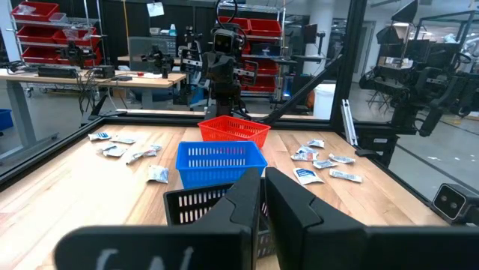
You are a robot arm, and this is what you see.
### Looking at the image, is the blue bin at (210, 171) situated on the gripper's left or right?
left

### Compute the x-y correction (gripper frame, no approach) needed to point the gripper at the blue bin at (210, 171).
6.2 centimetres left and 13.3 centimetres down

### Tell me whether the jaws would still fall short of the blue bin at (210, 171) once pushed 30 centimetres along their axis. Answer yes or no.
no

